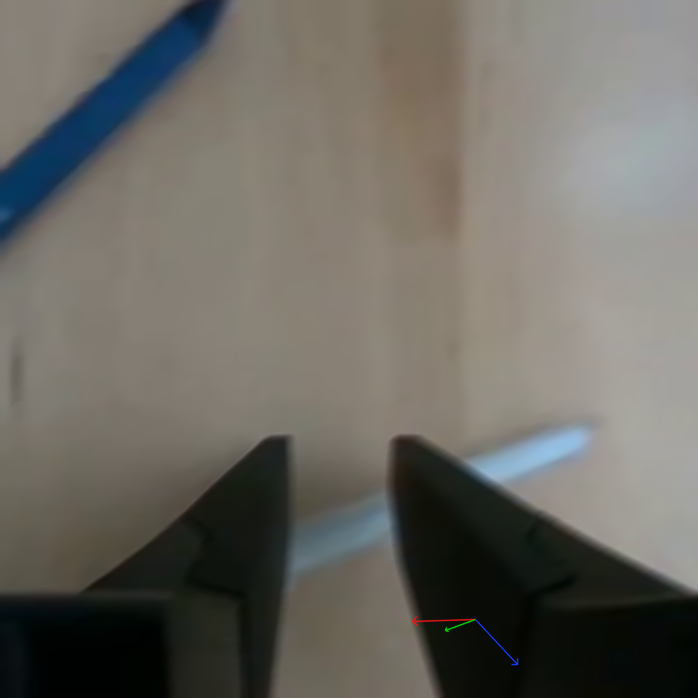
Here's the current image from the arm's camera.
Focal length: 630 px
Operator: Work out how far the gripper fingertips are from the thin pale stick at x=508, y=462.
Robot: 4.3 centimetres
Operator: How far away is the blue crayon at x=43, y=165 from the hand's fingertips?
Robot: 7.2 centimetres
